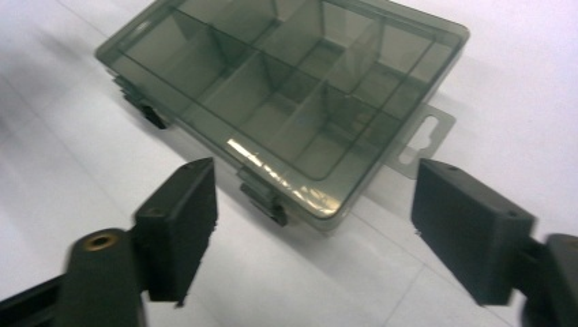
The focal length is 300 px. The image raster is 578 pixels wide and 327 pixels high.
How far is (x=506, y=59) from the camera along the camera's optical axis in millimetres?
201

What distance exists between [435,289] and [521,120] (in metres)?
0.117

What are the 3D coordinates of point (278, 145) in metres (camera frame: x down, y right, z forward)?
(-0.010, -0.005, 0.160)

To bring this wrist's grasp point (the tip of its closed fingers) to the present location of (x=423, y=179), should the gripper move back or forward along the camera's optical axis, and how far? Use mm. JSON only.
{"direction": "back", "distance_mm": 19}

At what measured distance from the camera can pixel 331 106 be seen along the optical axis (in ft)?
0.587

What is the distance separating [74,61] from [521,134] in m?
0.362

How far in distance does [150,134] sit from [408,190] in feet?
0.605

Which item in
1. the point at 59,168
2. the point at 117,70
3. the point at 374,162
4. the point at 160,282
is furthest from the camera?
the point at 59,168

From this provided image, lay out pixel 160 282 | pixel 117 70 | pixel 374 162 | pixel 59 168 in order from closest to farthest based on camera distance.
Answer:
pixel 160 282, pixel 374 162, pixel 117 70, pixel 59 168

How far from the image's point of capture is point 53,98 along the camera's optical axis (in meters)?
0.257

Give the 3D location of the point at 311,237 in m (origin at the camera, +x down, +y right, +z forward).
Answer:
(0.043, 0.013, 0.169)

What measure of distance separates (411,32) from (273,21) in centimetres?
11.7

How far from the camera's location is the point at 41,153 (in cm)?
23.2

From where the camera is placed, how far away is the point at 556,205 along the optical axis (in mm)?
157

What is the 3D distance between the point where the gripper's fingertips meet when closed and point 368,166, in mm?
36

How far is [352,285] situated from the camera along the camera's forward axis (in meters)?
0.156

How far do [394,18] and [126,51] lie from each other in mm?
185

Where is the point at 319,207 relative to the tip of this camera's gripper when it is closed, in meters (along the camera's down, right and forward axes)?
(0.013, 0.005, 0.019)

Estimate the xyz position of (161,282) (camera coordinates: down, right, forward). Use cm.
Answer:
(2.8, -3.0, 6.9)

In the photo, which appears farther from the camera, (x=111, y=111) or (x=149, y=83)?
(x=111, y=111)

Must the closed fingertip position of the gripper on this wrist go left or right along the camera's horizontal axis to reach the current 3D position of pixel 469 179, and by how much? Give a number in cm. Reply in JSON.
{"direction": "right", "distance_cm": 4.3}

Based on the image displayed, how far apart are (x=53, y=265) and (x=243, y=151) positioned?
152 mm

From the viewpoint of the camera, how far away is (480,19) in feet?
0.718

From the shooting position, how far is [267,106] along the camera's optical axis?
0.213 meters

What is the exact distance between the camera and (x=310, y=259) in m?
0.165

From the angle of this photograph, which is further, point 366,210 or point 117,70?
point 117,70
